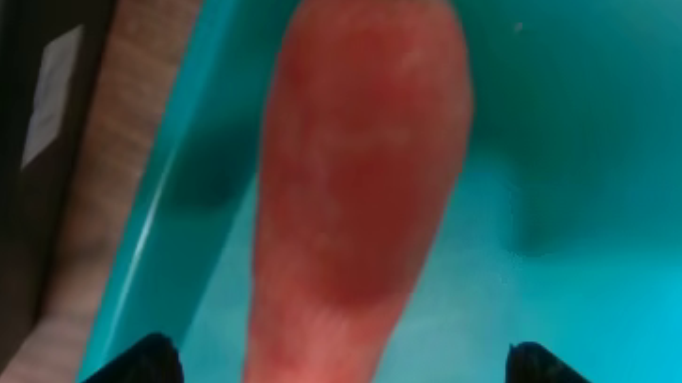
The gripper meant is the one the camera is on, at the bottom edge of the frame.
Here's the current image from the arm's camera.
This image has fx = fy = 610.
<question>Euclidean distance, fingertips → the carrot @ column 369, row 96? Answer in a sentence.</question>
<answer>Measured from the fingertips, the carrot is 4.5 cm away.</answer>
